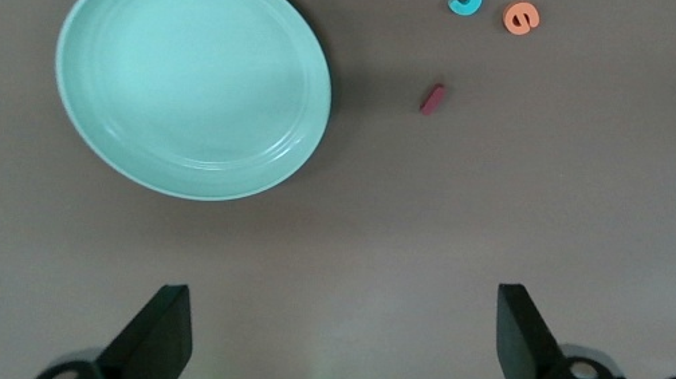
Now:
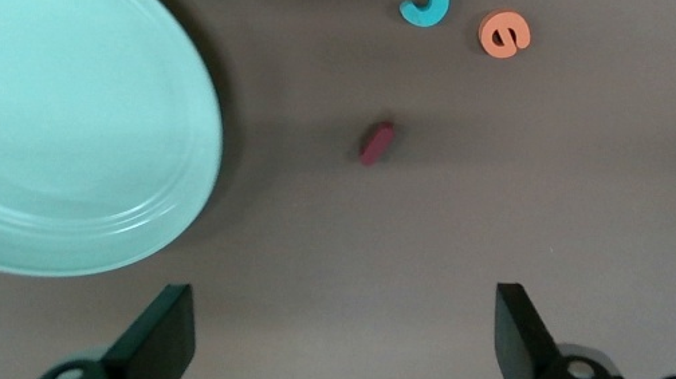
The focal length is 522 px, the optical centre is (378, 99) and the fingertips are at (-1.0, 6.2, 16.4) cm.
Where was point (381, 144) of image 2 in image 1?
[436, 99]
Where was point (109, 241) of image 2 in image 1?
[249, 175]
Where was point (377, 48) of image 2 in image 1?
[433, 32]
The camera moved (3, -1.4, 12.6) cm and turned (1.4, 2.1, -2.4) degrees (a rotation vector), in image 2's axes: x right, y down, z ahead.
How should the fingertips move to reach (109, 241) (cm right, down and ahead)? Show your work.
Match in image 1: (249, 175)
Lens distortion: small
Without the rotation = (249, 175) rotated by (-1.4, -2.1, 2.4) degrees = (225, 183)
Shift in x = 225 − 109 = 116 px
Pixels from centre = 225 − 378 = -153 px
Depth = (focal length × move right − pixels from centre × move ahead) / shift = (522 × 3 − (-153) × 12.6) / 116 = (1566 − (-1927.8)) / 116 = 3493.8 / 116 = 30.1 cm
Right of the camera ≈ -15.6 cm
Down from the camera ≈ 8.3 cm
Offset = (right, down, depth) − fingertips = (-15.6, 8.3, 30.1) − (-1.0, 6.2, 16.4) = (-14.6, 2.1, 13.7) cm
Would closing now pinch that exact spot? no
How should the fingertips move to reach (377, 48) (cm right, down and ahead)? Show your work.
Match in image 1: (433, 32)
Lens distortion: small
Without the rotation = (433, 32) rotated by (-1.4, -2.1, 2.4) degrees = (416, 47)
Shift in x = 416 − 377 = 39 px
Pixels from centre = 416 − 378 = 38 px
Depth = (focal length × move right − pixels from centre × move ahead) / shift = (522 × 3 − 38 × 12.6) / 39 = (1566 − 478.8) / 39 = 1087.2 / 39 = 27.9 cm
Right of the camera = (x − centre x) × depth / focal length = (377 − 378) × 27.9 / 522 = -0.1 cm
Down from the camera = (y − centre y) × depth / focal length = (48 − 99) × 27.9 / 522 = -2.7 cm
Offset = (right, down, depth) − fingertips = (-0.1, -2.7, 27.9) − (-1.0, 6.2, 16.4) = (0.9, -8.9, 11.5) cm
Would closing now pinch that exact spot? no
